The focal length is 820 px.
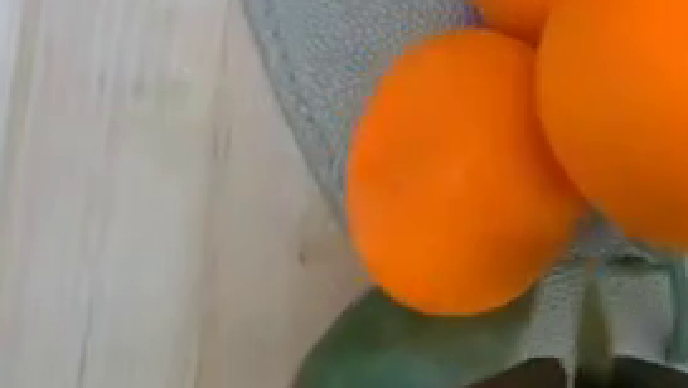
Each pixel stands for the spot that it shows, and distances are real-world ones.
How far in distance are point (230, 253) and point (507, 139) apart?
5.8cm

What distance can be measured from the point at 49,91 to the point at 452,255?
7.6 cm

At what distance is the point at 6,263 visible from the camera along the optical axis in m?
0.148

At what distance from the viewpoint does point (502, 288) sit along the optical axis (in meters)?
0.126

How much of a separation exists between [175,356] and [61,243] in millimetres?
27

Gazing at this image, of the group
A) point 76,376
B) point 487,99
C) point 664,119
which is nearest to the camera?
point 664,119

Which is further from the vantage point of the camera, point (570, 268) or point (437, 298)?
point (570, 268)

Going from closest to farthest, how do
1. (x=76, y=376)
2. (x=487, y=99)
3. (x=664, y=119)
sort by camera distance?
(x=664, y=119)
(x=487, y=99)
(x=76, y=376)

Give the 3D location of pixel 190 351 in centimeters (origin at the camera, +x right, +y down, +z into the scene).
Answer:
(-2.6, 2.8, 14.8)

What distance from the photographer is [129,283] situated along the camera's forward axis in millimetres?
149

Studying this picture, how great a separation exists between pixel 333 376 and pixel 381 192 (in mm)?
38

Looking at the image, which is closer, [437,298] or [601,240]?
[437,298]

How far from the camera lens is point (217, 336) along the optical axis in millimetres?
148

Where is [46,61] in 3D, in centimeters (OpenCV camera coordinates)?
(-4.9, -2.2, 15.3)

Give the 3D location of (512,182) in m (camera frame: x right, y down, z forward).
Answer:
(0.024, -0.002, 0.116)

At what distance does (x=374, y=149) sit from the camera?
130 mm

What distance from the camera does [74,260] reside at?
0.149 metres

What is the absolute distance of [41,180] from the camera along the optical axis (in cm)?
15.0

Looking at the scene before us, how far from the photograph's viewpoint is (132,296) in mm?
148

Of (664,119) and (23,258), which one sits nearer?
(664,119)

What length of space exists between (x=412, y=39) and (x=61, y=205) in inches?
2.65

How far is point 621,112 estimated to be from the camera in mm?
95

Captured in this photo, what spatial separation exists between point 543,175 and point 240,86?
62 mm
